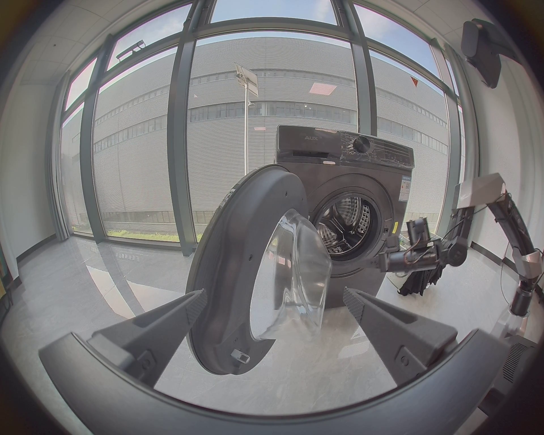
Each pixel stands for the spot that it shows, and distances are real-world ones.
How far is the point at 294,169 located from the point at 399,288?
1.048 meters

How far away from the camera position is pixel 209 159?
109.7cm

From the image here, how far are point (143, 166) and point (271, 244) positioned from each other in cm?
153.2

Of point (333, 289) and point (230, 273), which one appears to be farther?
point (333, 289)

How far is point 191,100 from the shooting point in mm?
936

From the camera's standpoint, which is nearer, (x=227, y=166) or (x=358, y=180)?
(x=358, y=180)

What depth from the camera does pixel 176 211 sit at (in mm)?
1052

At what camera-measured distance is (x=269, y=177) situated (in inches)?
8.22

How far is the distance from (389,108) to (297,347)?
6.050ft

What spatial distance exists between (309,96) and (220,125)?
2.441 feet

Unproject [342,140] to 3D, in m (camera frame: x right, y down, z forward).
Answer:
(0.246, -0.264, 0.445)

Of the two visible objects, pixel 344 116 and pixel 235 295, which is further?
pixel 344 116

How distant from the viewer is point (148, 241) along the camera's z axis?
4.191 ft

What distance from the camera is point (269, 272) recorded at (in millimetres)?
219

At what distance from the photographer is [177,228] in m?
1.095

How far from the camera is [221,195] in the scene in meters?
1.184

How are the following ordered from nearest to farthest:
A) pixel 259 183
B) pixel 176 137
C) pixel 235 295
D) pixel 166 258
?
pixel 235 295, pixel 259 183, pixel 176 137, pixel 166 258

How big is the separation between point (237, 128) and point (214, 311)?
1208 millimetres

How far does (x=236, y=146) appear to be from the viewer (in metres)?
1.073

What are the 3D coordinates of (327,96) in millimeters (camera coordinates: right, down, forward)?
(456, -975, 934)

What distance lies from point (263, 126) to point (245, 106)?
0.210 m

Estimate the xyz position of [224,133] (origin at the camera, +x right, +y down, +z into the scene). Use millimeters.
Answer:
(-364, -662, 1039)

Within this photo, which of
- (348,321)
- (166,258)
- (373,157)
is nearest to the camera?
(373,157)
